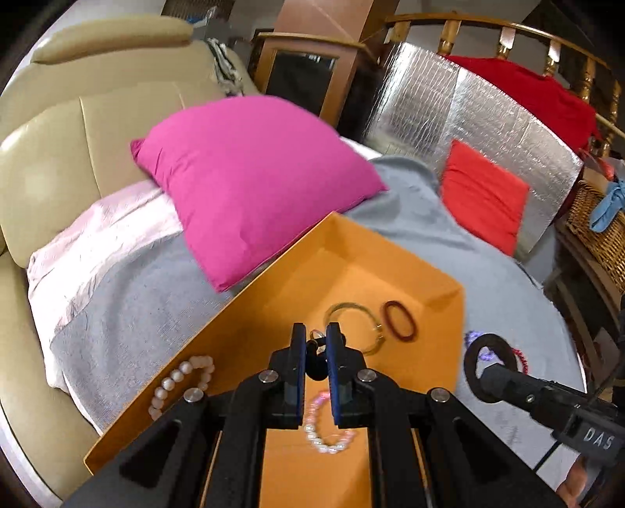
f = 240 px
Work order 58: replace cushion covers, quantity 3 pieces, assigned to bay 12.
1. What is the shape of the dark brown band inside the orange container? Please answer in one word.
Round
2. Judge whether the silver foil panel at x=469, y=106 lies more than 290 mm away from the camera.
Yes
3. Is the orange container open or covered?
Open at the top
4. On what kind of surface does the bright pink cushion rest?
A grey cloth
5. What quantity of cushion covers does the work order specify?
3 pieces
6. How far is the silver foil panel at x=469, y=106 to the red cushion at x=484, y=195? [millimetres] Answer in a sentence.
The vector from the silver foil panel at x=469, y=106 to the red cushion at x=484, y=195 has a length of 393 mm.
